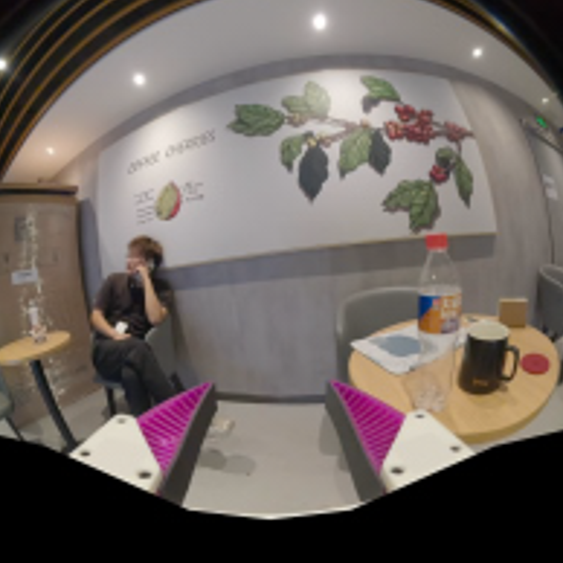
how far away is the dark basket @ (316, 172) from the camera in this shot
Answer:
No dark basket visible.
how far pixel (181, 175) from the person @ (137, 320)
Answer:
Approx. 1.0 meters.
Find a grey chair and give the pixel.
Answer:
(375, 317)
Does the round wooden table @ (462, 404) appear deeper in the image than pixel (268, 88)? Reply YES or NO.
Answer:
NO.
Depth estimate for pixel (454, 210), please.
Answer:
Approx. 1.2 meters.
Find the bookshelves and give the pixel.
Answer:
No bookshelves in view.
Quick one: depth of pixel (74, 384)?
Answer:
Approx. 1.5 meters.
